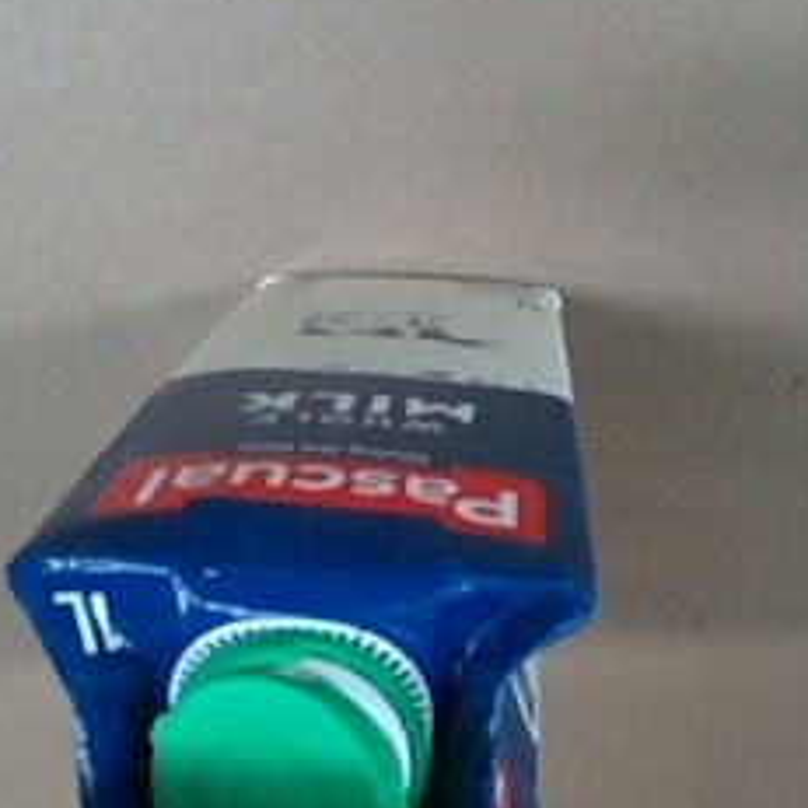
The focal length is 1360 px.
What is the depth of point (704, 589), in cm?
35.8
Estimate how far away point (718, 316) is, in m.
0.34
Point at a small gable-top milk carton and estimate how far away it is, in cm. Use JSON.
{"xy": [334, 704], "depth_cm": 14.5}
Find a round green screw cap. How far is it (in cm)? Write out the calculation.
Location: (299, 792)
Opposite edges: (152, 790), (421, 790)
Apparent span = 421 − 152 = 269 px
Physical span ≈ 3.0 cm
Distance from the camera = focal length × physical span ÷ apparent span = 1360 × 3.0 ÷ 269 = 15.2 cm
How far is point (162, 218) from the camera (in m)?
0.34
